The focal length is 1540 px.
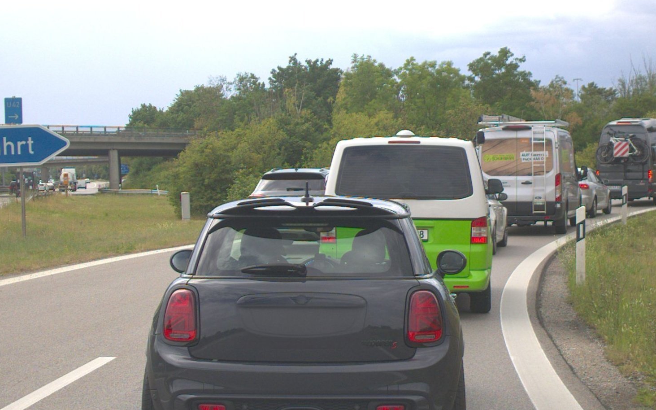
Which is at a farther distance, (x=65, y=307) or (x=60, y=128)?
(x=60, y=128)

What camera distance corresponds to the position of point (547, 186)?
34.2 meters

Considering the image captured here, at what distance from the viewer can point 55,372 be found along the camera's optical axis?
1202cm

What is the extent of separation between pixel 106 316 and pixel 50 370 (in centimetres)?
436

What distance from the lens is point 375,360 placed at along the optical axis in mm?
7822

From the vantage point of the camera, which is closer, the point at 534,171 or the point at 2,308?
the point at 2,308

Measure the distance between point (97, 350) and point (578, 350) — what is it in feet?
14.4

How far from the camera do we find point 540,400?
10.5m

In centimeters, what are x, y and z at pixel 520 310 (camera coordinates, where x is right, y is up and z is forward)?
(216, -118, 1724)

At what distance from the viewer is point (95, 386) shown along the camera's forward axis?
11.3 m

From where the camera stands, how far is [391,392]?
777cm

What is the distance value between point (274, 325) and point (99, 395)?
3.17 meters

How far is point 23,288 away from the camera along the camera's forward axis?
19910 millimetres

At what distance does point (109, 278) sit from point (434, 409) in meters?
14.7

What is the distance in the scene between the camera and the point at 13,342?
14.0 meters

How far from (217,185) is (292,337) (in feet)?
202

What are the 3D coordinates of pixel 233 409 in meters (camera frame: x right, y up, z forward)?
(-0.47, -1.03, 7.75)

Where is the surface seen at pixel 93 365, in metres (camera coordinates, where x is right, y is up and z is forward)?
(-1.90, -1.30, 12.49)

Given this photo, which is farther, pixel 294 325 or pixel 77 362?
pixel 77 362

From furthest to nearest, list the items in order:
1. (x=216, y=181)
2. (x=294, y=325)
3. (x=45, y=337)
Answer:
(x=216, y=181), (x=45, y=337), (x=294, y=325)

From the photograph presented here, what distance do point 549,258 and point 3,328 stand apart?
1289cm

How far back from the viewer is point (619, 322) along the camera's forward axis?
49.8 feet

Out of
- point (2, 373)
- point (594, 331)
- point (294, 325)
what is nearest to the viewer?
point (294, 325)
